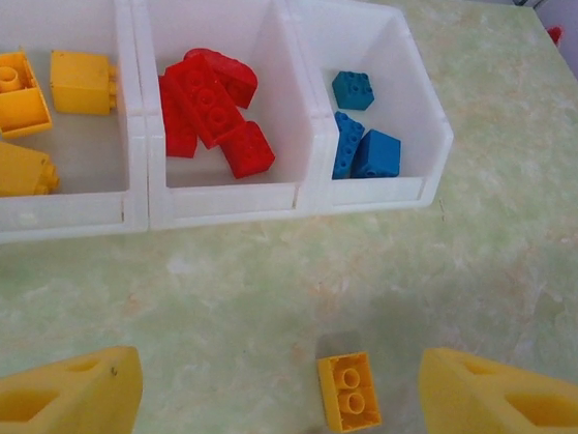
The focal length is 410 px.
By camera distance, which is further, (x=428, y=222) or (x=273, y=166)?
(x=428, y=222)

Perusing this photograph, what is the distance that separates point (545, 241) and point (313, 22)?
335mm

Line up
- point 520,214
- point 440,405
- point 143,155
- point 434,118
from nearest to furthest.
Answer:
point 440,405 < point 143,155 < point 434,118 < point 520,214

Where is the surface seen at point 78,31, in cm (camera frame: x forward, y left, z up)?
(30.3, 16.2, 14.2)

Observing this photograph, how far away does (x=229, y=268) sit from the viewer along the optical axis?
306mm

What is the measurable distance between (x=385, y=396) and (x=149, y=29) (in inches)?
12.34

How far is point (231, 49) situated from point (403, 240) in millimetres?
233

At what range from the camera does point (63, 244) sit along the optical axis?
0.27 meters

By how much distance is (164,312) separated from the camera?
0.28 m

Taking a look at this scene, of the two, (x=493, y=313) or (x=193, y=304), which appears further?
(x=493, y=313)

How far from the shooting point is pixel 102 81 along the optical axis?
291mm

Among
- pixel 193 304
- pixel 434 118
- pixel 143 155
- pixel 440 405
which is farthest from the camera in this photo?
pixel 434 118

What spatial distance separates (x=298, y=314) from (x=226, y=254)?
7.1 cm

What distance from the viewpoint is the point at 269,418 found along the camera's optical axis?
0.901 ft

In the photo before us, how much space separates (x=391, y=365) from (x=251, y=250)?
0.14 metres

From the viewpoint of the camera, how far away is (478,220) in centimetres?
42.2

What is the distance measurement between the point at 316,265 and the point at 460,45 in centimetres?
39.3

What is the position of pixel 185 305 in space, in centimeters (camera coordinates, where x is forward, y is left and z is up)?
(28.4, 7.3, -6.2)

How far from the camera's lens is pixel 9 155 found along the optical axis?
0.808 feet

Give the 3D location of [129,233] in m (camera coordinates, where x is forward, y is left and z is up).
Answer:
(0.289, 0.115, -0.012)

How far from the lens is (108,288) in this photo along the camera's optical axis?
0.27 m

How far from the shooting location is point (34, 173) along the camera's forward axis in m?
0.25

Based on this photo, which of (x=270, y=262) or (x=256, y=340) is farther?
(x=270, y=262)
